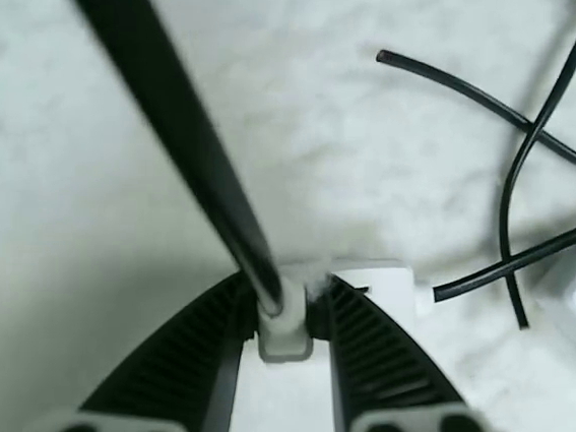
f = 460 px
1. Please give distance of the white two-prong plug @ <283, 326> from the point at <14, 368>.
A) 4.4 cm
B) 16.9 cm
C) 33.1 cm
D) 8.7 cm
D
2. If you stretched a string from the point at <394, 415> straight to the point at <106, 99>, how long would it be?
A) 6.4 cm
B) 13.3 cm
B
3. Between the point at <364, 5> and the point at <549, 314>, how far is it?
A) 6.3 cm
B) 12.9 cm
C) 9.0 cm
B
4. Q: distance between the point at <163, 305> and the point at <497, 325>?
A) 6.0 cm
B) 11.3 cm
B
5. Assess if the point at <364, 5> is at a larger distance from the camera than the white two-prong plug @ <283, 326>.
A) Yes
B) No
A
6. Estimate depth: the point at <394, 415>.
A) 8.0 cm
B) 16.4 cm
A
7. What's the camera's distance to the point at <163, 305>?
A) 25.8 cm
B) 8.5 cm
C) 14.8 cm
C
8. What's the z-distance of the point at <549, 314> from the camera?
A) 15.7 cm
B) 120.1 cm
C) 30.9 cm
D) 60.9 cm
A
